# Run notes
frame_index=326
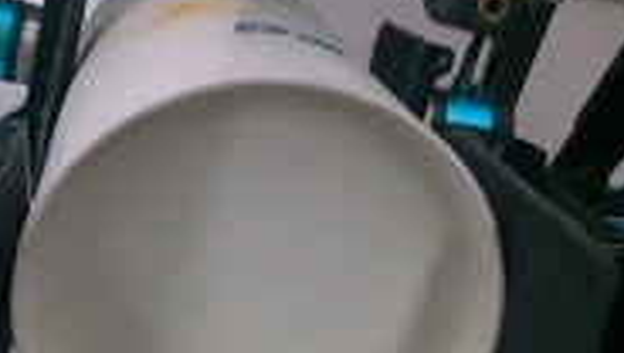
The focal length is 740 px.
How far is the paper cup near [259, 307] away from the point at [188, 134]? 2.2 centimeters
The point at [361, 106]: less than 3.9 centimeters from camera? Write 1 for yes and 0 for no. 0
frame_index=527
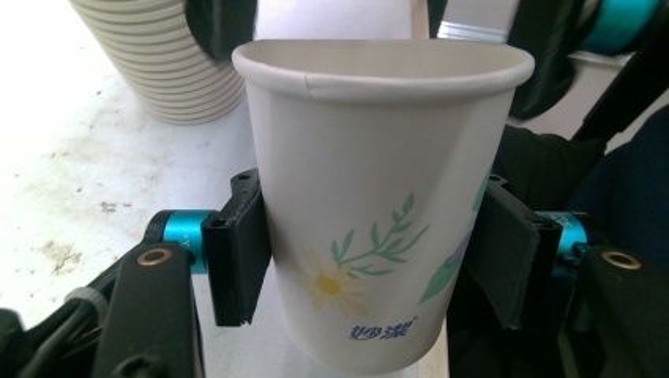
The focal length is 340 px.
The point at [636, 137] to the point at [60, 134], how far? 39.1 centimeters
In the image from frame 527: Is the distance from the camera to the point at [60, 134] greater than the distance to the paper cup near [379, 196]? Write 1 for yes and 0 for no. 1
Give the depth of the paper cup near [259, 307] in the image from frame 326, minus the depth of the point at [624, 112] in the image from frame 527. -31.6 centimeters
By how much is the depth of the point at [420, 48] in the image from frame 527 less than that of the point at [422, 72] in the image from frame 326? 4.5 centimeters
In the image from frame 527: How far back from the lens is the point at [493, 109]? 6.1 centimeters
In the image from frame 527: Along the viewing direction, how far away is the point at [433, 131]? 5.8 centimeters
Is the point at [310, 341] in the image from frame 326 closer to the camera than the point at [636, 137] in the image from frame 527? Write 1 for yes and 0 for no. 1
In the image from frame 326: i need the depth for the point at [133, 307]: 8.0 centimeters
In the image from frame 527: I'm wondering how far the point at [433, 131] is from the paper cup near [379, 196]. 1.5 centimeters
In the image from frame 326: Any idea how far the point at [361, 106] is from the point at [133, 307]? 3.3 centimeters
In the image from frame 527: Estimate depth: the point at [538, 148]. 32.4 centimeters
